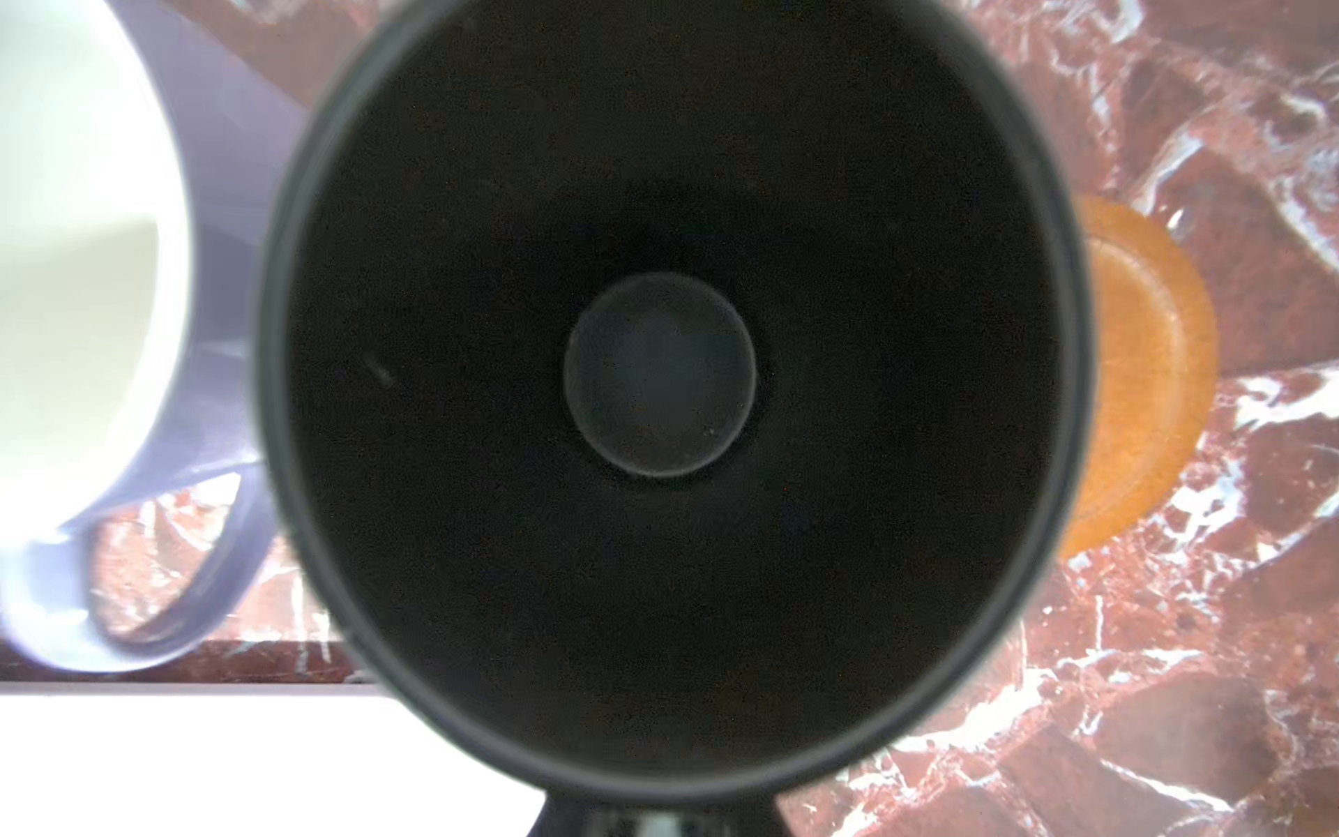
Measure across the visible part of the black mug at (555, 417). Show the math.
Physical span ≈ 9.0 cm
Edge pixels: (262, 417), (1089, 417)
Apparent span = 1089 - 262 = 827 px
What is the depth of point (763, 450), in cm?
12.6
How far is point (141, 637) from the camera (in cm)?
10.0
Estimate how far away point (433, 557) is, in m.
0.07
